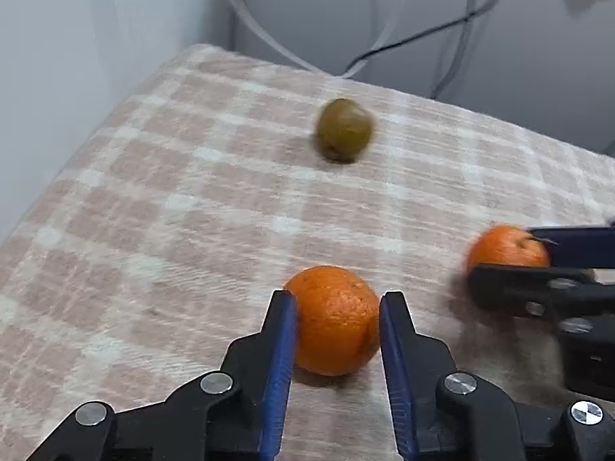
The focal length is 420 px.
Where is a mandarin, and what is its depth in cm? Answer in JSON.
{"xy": [334, 320], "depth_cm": 12.3}
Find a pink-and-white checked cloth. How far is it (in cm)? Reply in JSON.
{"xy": [109, 235], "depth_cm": 15.9}
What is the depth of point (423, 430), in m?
0.071
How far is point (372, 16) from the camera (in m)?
0.413
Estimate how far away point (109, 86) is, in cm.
21.6
